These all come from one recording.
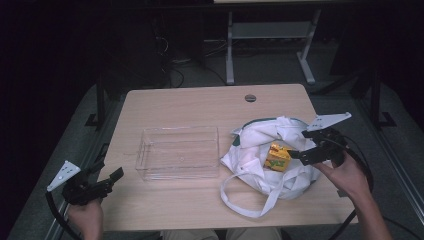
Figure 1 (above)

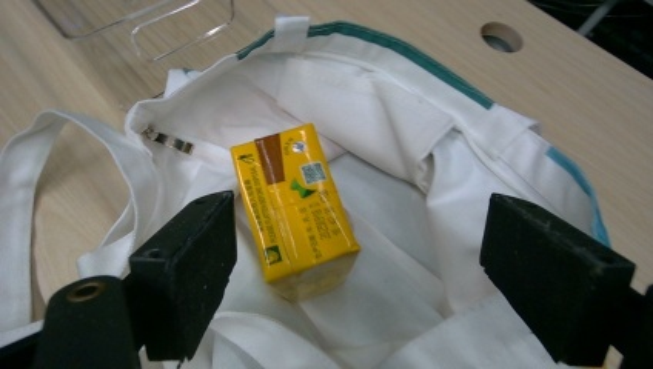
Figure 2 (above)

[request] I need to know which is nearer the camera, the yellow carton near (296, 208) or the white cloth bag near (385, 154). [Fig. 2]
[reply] The yellow carton.
